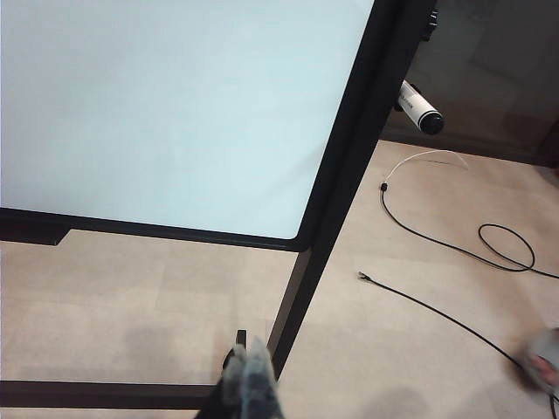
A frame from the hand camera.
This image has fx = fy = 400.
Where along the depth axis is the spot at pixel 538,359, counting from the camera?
1.15 metres.
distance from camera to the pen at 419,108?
0.27 metres.
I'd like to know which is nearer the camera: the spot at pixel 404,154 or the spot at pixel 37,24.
The spot at pixel 37,24.
